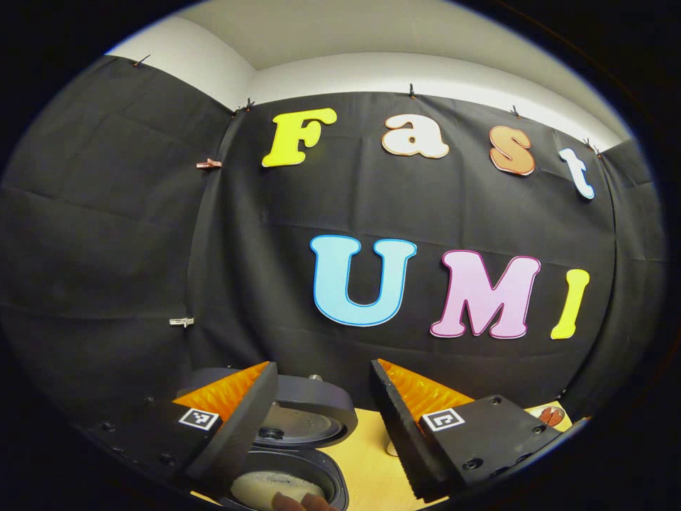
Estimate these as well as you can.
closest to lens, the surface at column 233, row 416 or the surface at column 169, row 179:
the surface at column 233, row 416
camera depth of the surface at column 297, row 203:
75.5 centimeters
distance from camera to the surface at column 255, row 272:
76.3 centimeters
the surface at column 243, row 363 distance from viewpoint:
75.3 centimeters
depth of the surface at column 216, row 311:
77.8 centimeters
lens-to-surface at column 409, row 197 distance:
67.6 centimeters
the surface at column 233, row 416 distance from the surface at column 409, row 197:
72.5 centimeters
